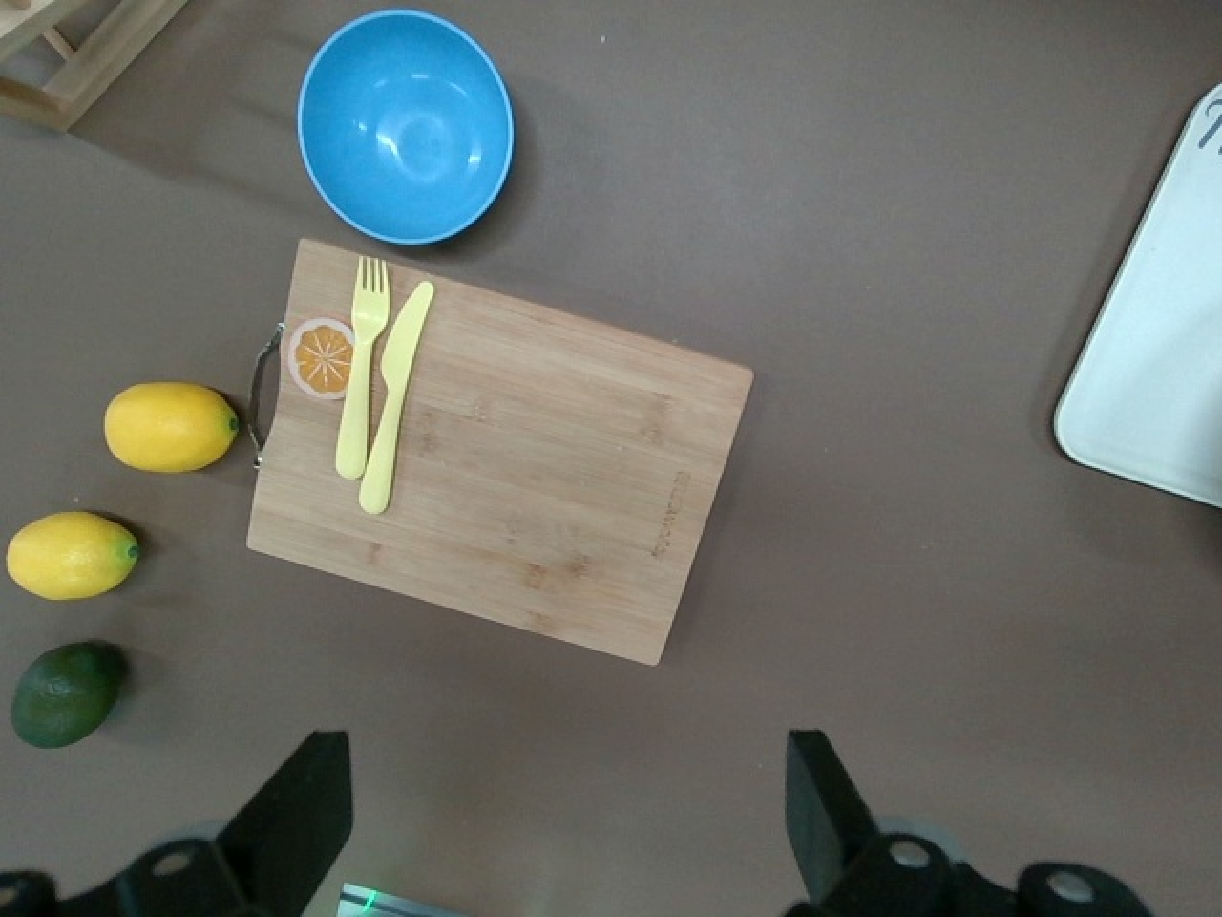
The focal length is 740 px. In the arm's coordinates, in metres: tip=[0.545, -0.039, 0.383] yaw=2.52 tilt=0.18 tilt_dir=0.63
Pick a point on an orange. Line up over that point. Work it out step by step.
Orange: at (319, 348)
Spot straight below the gripper: (632, 415)
Error right in the image ≈ -0.224 m
Error up in the image ≈ 0.051 m
Image right, in the arm's axes = (cos(yaw), sin(yaw)) = (cos(2.52), sin(2.52)) = (-0.813, 0.582)
Image up, in the arm's axes = (-sin(yaw), cos(yaw)) = (-0.582, -0.813)
Move = error right * image right + error up * image up = -0.224 * (-0.813, 0.582) + 0.051 * (-0.582, -0.813) = (0.152, -0.172) m
New position = tip + move = (0.545, -0.039) + (0.152, -0.172) = (0.697, -0.211) m
Length of the move = sqrt(0.152^2 + (-0.172)^2) = 0.230 m
Lined up before the move (within 0.02 m)? 0.230 >= 0.02, so no
